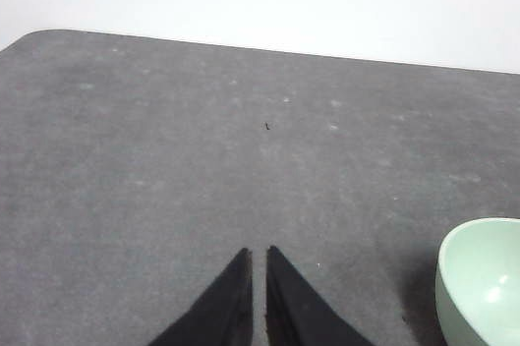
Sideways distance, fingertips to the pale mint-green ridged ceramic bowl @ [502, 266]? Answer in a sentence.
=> To be in line with the pale mint-green ridged ceramic bowl, the fingertips should slide 15.6 cm to the right.
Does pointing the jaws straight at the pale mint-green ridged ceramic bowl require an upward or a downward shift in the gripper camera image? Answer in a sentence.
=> Per the wrist feed, pointing the jaws at the pale mint-green ridged ceramic bowl needs a move down.
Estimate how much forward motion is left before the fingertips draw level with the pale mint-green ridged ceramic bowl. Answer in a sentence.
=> The gripper's remaining advance to be level with the pale mint-green ridged ceramic bowl is 14.2 cm.
